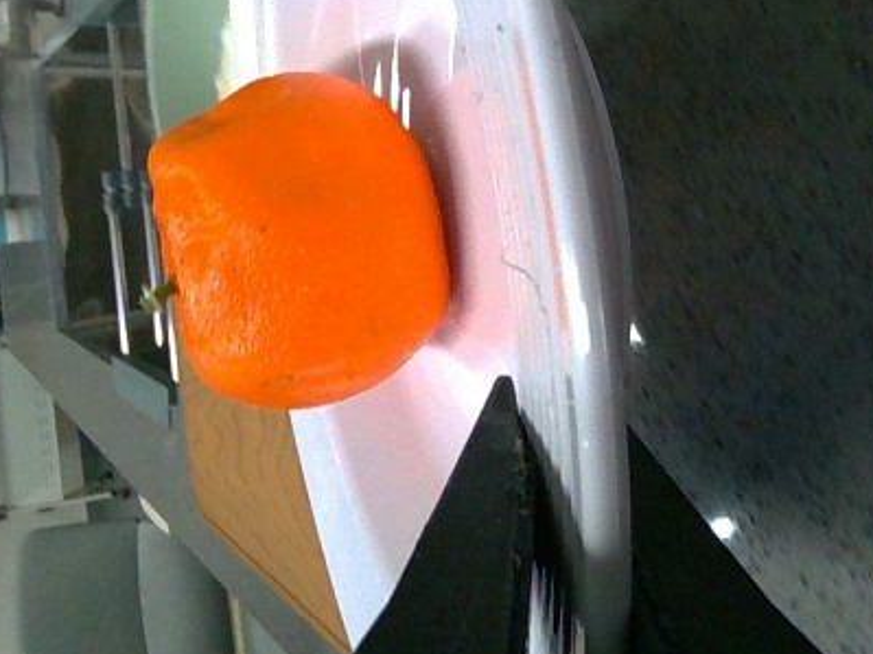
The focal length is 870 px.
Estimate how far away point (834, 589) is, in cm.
19.7
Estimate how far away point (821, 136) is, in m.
0.188
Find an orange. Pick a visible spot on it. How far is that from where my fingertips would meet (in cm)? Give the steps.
Where the fingertips would meet: pixel (518, 403), depth ~ 10.0 cm
Orange: pixel (300, 224), depth ~ 15.5 cm
Forward = object depth - fingertip depth = 15.5 - 10.0 = 5.5 cm
Right of the fingertips ~ -3.4 cm
Down from the fingertips ~ -2.0 cm
Distance = sqrt(forward**2 + right**2 + down**2) = sqrt(5.5**2 + (-3.4)**2 + (-2.0)**2) = 6.8 cm
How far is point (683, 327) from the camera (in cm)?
22.8
